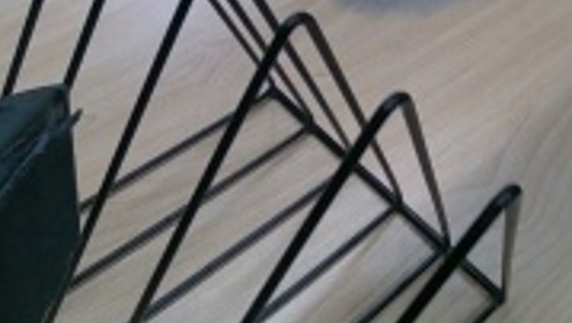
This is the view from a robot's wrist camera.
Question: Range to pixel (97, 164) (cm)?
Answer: roughly 34.5 centimeters

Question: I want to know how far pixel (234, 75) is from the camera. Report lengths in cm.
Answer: roughly 39.0 centimeters

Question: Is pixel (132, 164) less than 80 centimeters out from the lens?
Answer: yep

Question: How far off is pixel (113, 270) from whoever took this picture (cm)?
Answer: roughly 31.4 centimeters

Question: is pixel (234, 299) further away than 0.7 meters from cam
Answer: nope

